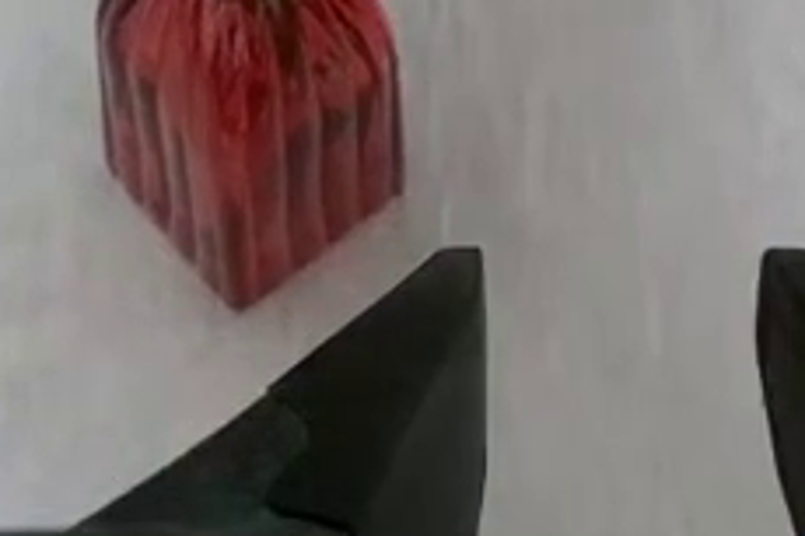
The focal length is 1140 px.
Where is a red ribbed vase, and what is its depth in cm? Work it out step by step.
Position in the image: (246, 134)
Edge pixels: (102, 84), (388, 14)
Apparent size = √((388 - 102)² + (84 - 14)²) = 294 px
Physical size ≈ 5.7 cm
Distance from the camera = focal length × physical size / apparent size = 1140 × 5.7 / 294 = 22.1 cm
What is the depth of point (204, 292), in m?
0.25
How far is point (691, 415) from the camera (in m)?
0.26
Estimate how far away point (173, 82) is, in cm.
20.8
